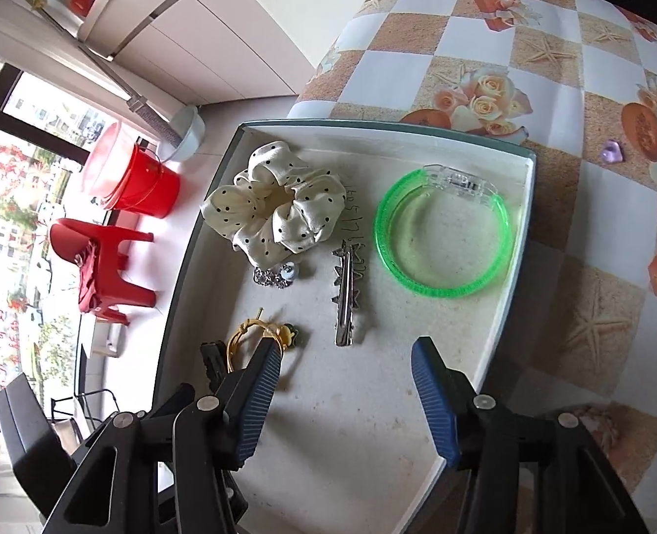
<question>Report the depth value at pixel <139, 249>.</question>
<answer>Maybe 1.412 m.</answer>
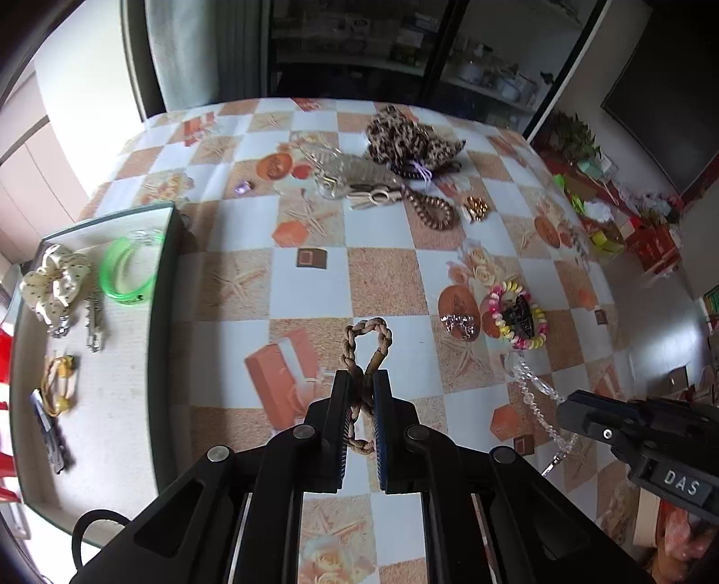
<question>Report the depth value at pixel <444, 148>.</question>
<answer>Maybe 0.270 m.</answer>
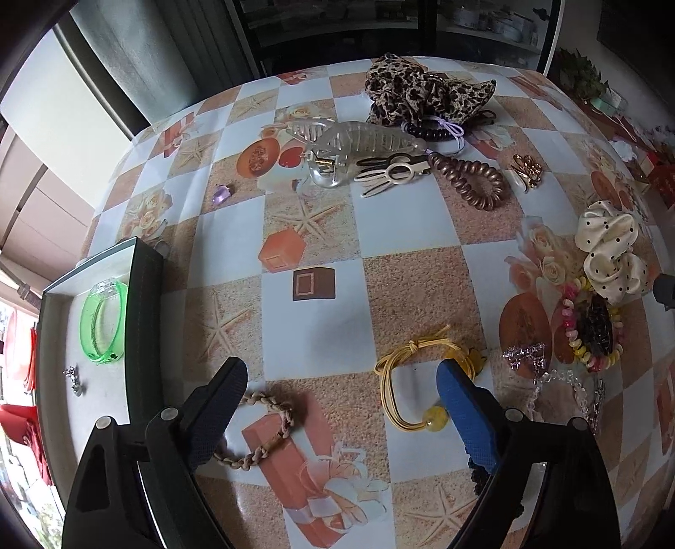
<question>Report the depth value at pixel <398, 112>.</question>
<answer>Maybe 0.161 m.</answer>
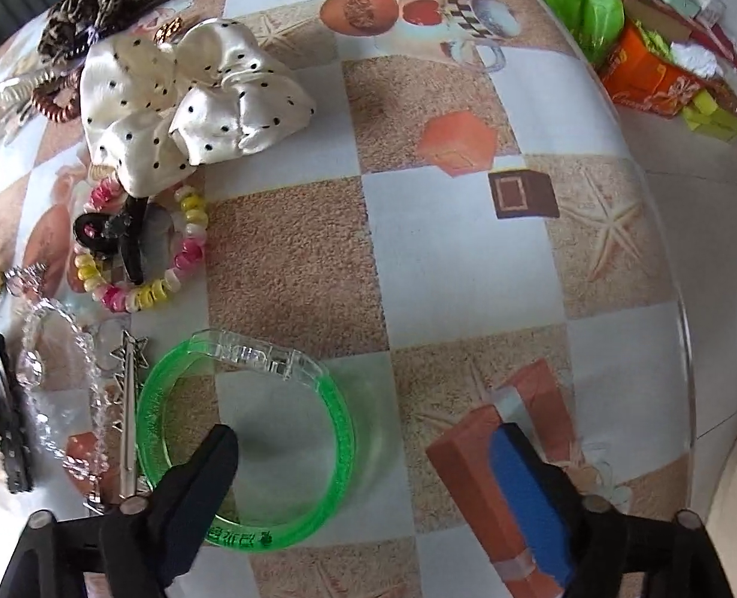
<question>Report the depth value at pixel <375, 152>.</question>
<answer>Maybe 0.127 m.</answer>
